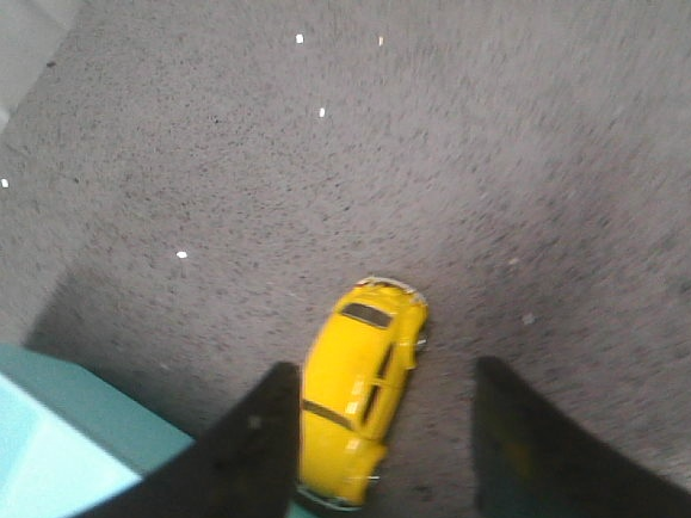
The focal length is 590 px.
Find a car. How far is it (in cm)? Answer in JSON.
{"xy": [371, 339], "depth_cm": 27.4}
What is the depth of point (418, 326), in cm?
29.0
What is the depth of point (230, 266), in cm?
35.6
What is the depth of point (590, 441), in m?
0.08
